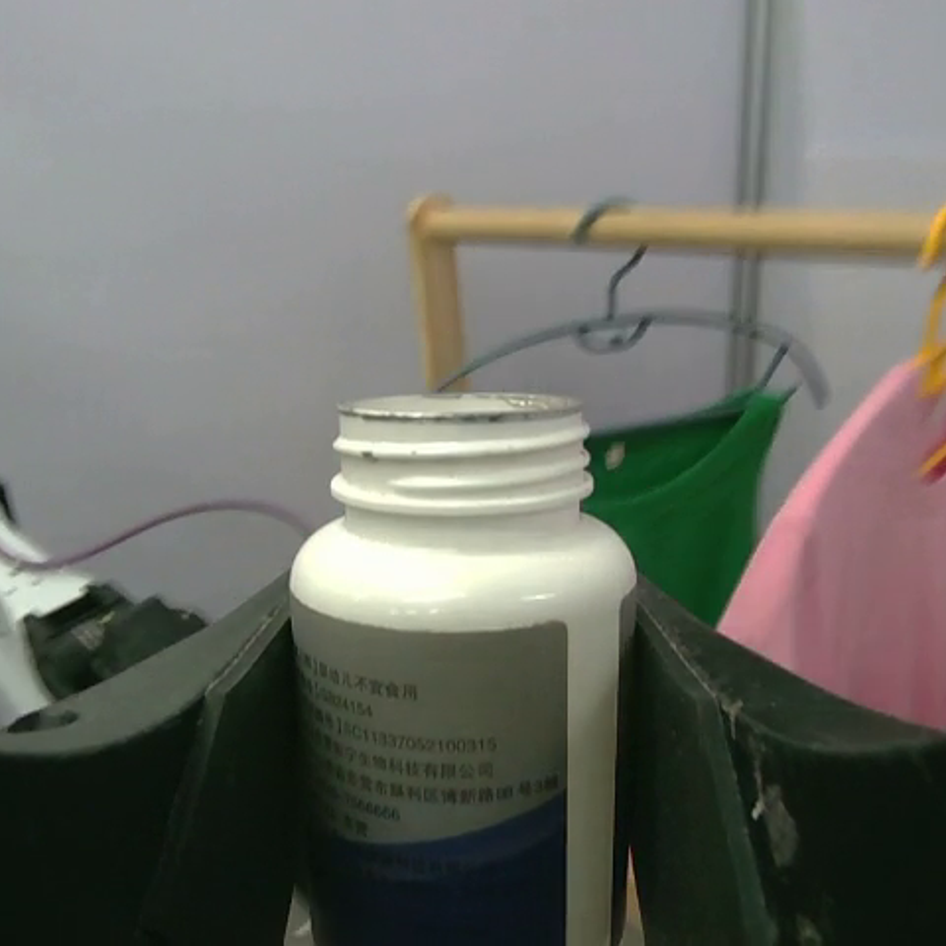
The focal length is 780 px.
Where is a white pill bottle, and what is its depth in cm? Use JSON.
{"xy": [464, 606], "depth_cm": 9.1}
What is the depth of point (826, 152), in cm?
82.1
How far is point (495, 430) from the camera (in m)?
0.09
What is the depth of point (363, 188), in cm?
78.7
